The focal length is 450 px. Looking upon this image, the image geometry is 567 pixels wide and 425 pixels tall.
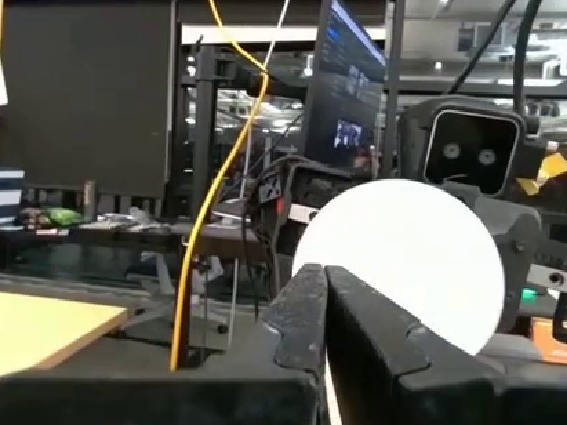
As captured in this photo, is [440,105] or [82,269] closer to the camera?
[440,105]

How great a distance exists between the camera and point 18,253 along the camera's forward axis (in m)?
3.239

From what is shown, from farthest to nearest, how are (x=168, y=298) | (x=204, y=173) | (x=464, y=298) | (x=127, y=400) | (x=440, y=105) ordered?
(x=168, y=298) → (x=204, y=173) → (x=440, y=105) → (x=464, y=298) → (x=127, y=400)

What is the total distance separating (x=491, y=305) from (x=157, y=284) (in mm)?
2516

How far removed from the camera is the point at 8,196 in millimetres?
1846

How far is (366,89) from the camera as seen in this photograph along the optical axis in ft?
3.813

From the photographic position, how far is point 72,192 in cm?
293.3

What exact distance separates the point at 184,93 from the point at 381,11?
132.3 cm

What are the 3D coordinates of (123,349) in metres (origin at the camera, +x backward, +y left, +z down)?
(-2.295, 0.831, 0.712)

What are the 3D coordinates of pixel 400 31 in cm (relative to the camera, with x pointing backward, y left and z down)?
(-268.4, -70.6, -109.4)

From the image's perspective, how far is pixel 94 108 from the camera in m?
2.861

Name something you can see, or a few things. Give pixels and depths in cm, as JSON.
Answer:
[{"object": "white globe", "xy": [422, 254], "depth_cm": 14.5}]

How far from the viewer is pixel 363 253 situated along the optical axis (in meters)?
0.149

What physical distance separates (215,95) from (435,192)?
0.866 meters

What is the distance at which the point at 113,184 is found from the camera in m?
2.916

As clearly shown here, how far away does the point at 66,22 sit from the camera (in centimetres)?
282.5

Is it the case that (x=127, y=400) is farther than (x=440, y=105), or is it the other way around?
(x=440, y=105)

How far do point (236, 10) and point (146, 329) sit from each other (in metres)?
1.986
